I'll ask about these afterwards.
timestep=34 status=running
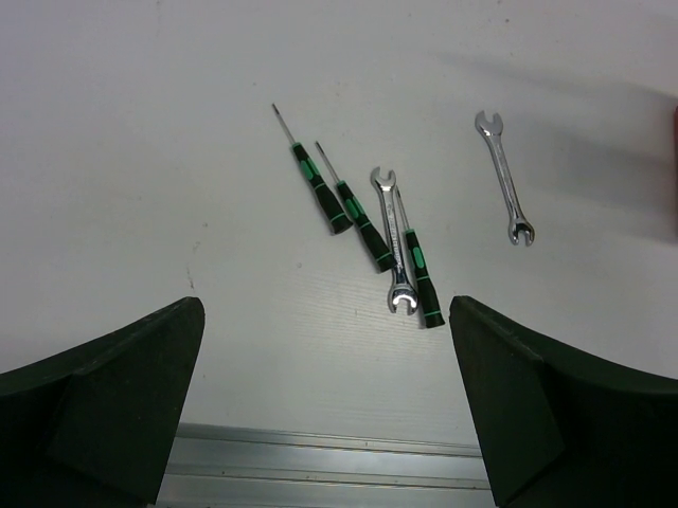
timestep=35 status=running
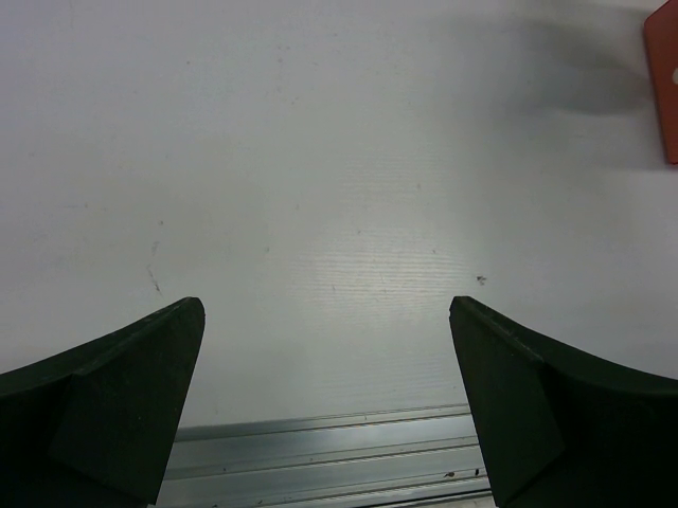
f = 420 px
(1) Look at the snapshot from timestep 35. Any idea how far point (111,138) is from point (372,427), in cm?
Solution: 34.0 centimeters
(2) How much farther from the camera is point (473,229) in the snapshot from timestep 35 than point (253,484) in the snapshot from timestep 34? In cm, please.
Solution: 7.0 centimeters
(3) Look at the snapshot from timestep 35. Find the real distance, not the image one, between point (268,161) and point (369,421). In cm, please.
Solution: 25.1 centimeters
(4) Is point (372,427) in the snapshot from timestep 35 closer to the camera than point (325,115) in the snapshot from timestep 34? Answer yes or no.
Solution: yes
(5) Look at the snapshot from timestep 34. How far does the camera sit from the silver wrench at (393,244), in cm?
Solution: 40.7 centimeters
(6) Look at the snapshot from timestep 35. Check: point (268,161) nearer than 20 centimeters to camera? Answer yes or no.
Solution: no
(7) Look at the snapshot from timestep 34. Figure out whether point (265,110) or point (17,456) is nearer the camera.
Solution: point (17,456)
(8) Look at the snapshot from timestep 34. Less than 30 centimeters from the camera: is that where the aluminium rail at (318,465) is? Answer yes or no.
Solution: no
